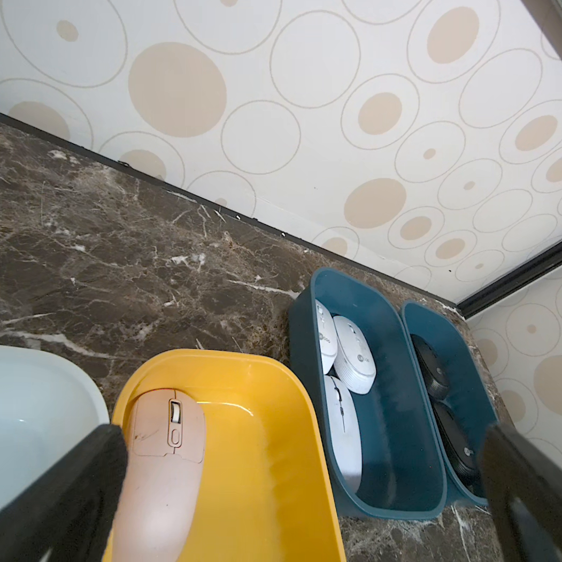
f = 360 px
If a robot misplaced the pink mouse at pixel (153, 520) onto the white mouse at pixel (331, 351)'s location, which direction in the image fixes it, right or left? left
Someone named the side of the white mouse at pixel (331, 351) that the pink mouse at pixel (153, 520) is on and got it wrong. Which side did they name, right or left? right
